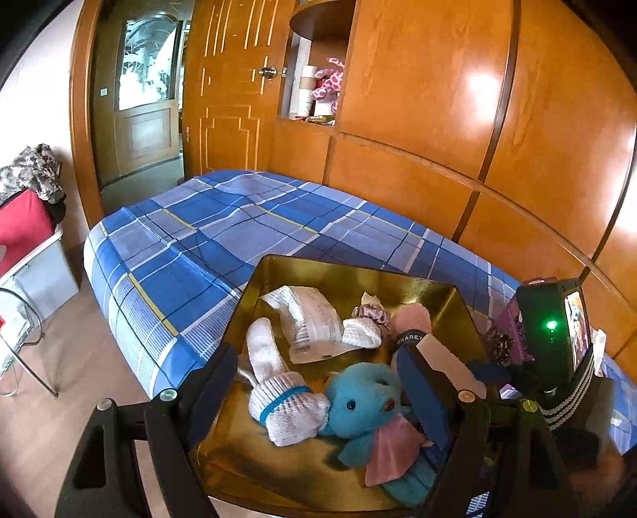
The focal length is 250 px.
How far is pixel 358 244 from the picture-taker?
1.460 feet

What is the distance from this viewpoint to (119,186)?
6.733ft

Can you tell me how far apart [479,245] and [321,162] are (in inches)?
18.78

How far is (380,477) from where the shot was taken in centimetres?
14.7

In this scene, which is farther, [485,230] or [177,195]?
[177,195]

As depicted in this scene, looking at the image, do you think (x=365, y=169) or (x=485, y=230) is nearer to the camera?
(x=485, y=230)

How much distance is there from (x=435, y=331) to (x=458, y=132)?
43.0cm

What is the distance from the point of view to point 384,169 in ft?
1.810

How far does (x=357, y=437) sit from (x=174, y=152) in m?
3.728

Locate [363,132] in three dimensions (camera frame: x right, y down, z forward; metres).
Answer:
(0.118, -0.364, 0.525)

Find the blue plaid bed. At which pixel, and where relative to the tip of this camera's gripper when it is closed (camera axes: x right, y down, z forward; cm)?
[222,223], offset (-18.1, -14.0, 31.2)

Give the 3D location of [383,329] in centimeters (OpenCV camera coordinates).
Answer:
(7.2, 5.6, 25.4)

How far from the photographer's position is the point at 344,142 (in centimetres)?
56.8

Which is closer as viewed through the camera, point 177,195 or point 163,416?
point 163,416

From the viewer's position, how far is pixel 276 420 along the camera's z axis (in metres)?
0.155

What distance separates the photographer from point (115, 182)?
2059 mm

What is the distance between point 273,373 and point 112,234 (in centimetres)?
47.8

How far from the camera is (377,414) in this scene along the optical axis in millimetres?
156
